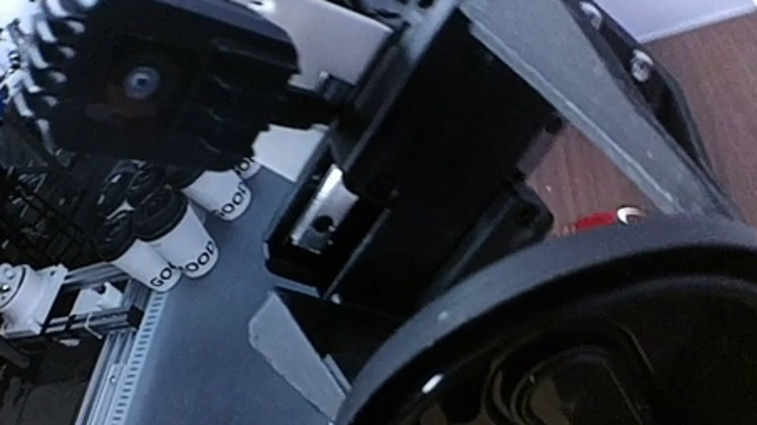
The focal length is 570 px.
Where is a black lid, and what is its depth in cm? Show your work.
Pixel: (159, 215)
Endpoints: (137, 236), (180, 193)
Size in the image = √((180 − 137)² + (236 − 193)²) = 61 px
True size ≈ 8.3 cm
Distance from the camera = focal length × true size / size in the image = 570 × 8.3 / 61 = 77.6 cm
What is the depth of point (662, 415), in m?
0.093
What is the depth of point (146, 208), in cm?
75.0
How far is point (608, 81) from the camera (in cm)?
9.3
